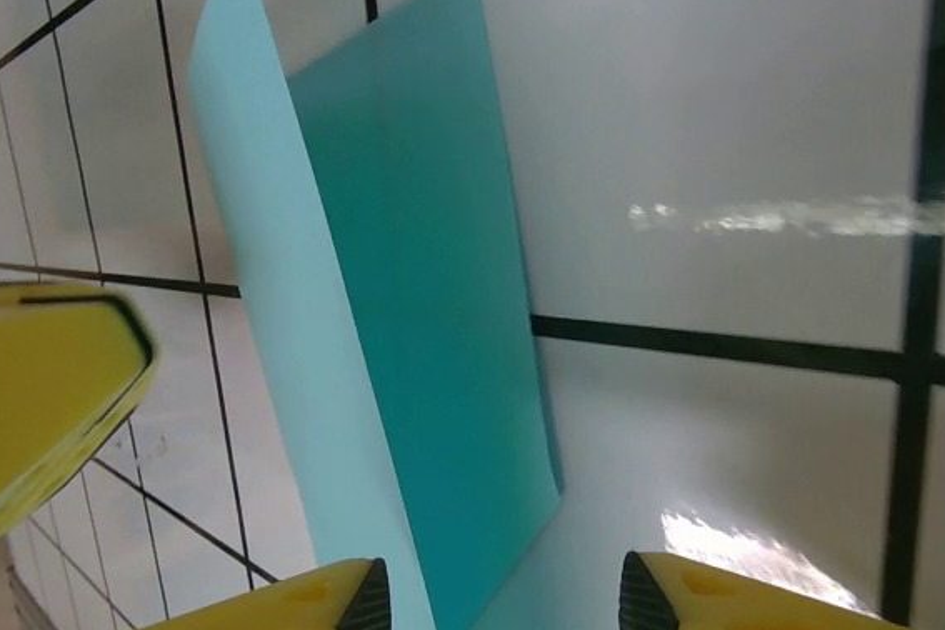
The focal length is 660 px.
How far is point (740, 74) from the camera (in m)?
0.088
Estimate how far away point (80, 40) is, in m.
0.241
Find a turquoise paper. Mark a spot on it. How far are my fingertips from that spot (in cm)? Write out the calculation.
Where the fingertips would meet: at (505, 590), depth ≈ 9.3 cm
Turquoise paper: at (400, 122), depth ≈ 13.4 cm
Ahead = object depth - fingertip depth = 13.4 - 9.3 = 4.1 cm
Right of the fingertips ≈ -2.0 cm
Down from the fingertips ≈ -8.0 cm
Total distance = √(ahead² + right² + down²) = √(4.1² + (-2.0)² + (-8.0)²) = 9.2 cm
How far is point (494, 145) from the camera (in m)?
0.119
